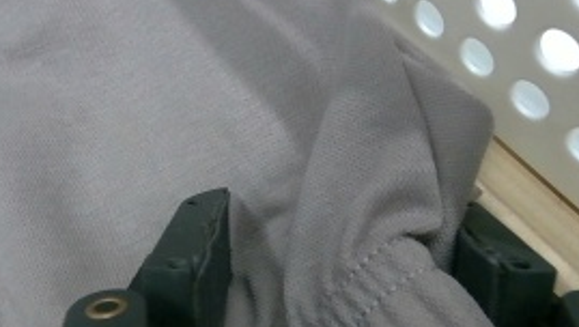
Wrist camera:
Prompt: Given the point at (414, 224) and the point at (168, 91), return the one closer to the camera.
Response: the point at (414, 224)

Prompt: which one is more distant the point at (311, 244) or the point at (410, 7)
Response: the point at (410, 7)

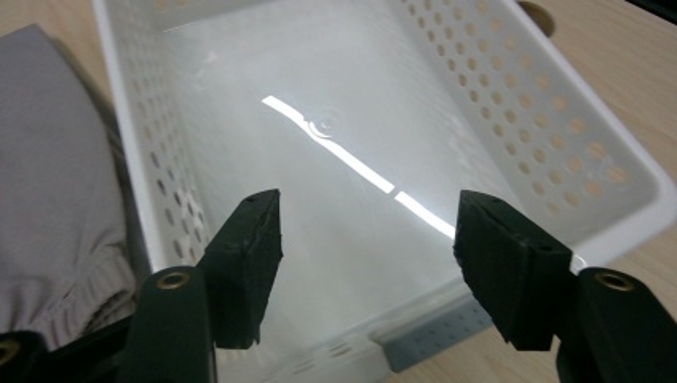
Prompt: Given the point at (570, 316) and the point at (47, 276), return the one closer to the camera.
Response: the point at (570, 316)

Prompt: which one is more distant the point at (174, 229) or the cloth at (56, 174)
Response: the cloth at (56, 174)

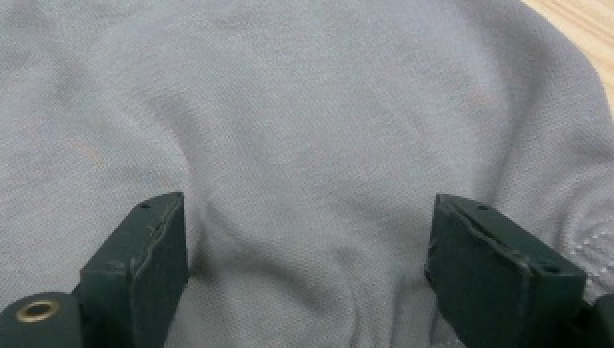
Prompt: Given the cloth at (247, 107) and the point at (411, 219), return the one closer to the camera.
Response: the point at (411, 219)

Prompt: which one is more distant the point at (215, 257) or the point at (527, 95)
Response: the point at (527, 95)

